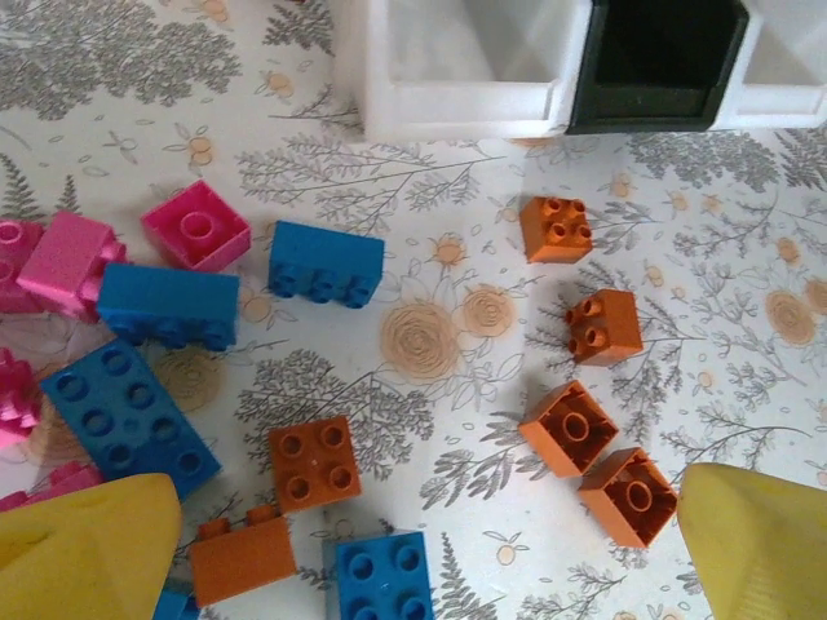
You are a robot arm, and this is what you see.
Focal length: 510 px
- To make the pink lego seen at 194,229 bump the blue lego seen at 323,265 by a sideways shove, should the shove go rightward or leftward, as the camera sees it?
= rightward
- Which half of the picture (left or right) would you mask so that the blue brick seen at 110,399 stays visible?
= right
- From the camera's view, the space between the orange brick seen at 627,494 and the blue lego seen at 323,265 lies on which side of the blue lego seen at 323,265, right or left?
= right
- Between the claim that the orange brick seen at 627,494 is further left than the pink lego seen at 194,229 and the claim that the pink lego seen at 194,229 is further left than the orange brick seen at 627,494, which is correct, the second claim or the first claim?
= the second claim
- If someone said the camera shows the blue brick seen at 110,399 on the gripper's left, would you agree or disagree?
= agree
